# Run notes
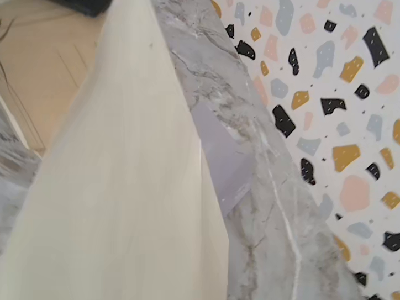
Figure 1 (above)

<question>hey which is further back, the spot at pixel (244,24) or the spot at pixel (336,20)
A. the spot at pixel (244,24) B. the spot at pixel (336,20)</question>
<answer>A.</answer>
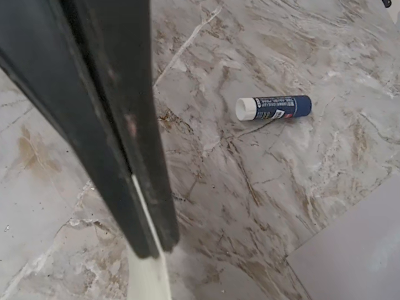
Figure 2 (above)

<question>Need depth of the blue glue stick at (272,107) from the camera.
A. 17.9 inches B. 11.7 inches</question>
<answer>A.</answer>
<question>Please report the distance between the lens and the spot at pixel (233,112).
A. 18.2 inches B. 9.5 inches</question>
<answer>A.</answer>
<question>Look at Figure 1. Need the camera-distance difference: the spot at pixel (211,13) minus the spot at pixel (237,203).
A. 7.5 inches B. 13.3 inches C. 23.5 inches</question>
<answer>A.</answer>
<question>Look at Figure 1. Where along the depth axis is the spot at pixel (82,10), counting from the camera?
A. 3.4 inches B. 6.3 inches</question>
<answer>B.</answer>
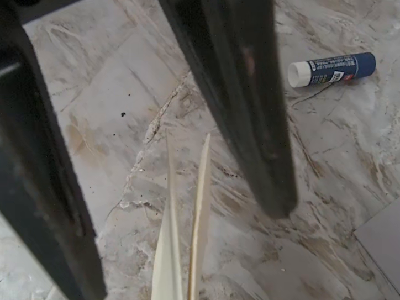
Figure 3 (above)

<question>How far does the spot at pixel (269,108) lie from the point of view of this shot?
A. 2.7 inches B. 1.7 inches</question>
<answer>A.</answer>
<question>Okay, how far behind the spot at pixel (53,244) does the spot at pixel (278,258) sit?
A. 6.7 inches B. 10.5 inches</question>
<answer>B.</answer>
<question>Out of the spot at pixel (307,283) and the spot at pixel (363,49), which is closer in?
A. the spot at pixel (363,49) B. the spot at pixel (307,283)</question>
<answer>B.</answer>
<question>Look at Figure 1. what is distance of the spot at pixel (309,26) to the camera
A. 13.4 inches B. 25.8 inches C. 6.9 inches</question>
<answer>B.</answer>
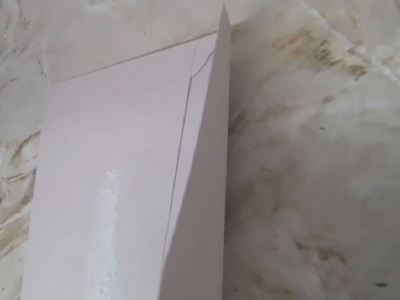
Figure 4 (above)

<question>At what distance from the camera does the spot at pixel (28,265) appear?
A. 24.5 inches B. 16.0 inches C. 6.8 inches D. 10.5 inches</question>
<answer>C.</answer>
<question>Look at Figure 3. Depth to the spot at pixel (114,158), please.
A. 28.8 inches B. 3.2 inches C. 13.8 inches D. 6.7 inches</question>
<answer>C.</answer>
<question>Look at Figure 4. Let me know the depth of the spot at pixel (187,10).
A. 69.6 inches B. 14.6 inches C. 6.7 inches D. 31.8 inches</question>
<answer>C.</answer>
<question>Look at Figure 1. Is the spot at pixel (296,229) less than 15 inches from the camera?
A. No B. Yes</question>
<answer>A.</answer>
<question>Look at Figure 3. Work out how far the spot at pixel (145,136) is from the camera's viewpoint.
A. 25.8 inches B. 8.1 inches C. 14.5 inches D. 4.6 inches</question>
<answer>C.</answer>
